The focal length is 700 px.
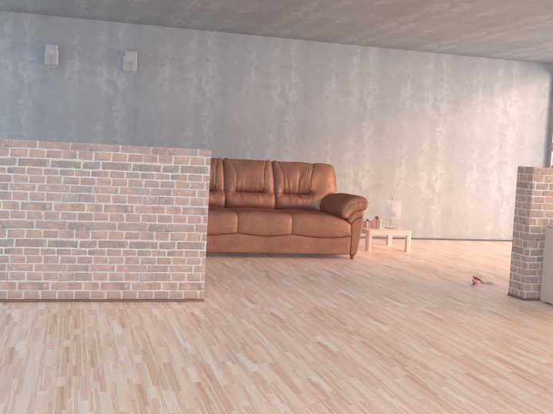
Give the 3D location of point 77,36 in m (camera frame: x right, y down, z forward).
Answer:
(-2.29, -1.96, 7.92)

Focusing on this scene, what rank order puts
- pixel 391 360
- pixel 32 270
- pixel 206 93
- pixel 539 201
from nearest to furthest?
pixel 391 360 < pixel 32 270 < pixel 539 201 < pixel 206 93

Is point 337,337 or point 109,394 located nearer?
point 109,394

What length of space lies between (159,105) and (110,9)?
1.37 metres

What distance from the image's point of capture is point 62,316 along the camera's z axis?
13.8 ft

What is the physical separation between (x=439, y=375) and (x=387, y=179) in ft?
19.0

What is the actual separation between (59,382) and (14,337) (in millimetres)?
783

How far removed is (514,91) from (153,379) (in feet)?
25.6

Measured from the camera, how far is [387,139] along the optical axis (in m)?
9.12

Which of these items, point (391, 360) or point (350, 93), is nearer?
point (391, 360)

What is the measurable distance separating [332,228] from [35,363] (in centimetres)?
419

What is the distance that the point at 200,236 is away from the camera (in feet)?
15.8

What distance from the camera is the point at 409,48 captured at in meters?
8.91

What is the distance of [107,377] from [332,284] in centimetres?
288

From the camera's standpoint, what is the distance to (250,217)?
6885 millimetres

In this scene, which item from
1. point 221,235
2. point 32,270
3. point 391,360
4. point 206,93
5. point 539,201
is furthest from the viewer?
point 206,93

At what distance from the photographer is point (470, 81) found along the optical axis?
30.8 feet

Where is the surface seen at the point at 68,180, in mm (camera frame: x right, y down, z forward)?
(-1361, -173, 4539)

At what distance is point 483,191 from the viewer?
31.4ft

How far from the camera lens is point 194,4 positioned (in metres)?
6.80

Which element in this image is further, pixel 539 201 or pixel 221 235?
pixel 221 235

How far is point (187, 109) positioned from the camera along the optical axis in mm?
8350

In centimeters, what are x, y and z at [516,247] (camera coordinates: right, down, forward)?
(193, 33, 570)
